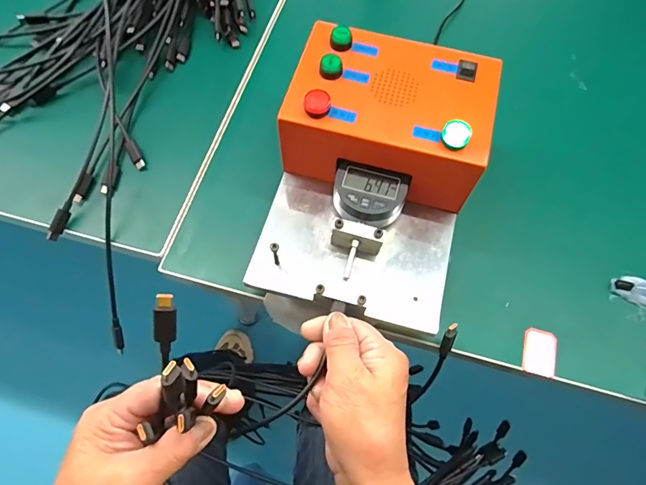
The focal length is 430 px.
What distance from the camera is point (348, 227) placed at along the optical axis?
317mm

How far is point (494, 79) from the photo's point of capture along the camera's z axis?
1.067 ft

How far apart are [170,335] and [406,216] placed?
0.675 ft

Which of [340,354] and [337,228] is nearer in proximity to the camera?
[340,354]

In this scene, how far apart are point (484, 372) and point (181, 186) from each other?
4.677 feet

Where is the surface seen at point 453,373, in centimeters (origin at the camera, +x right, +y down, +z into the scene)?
(48.2, 48.6, 154.9)

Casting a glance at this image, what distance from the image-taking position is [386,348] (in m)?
0.274

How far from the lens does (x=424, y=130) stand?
11.93 inches

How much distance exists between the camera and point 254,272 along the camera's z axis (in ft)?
1.071

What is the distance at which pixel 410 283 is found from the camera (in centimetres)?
32.5

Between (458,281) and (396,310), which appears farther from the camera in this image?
(458,281)

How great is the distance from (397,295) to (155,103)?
298 millimetres

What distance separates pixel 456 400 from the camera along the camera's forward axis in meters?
1.529

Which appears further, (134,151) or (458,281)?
(134,151)

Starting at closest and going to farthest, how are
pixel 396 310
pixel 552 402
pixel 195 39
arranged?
pixel 396 310, pixel 195 39, pixel 552 402

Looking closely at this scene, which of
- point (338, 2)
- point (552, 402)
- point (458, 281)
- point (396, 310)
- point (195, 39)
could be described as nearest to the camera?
point (396, 310)

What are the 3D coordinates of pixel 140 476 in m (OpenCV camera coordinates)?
(-0.093, 0.119, 0.215)

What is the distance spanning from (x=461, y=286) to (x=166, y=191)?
267mm

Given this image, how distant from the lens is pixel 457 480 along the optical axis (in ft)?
1.402

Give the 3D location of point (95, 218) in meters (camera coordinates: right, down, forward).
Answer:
(-0.203, -0.021, 0.386)

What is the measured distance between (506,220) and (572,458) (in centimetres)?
112.4

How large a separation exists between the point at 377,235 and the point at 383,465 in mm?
151

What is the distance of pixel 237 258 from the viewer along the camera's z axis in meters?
0.363
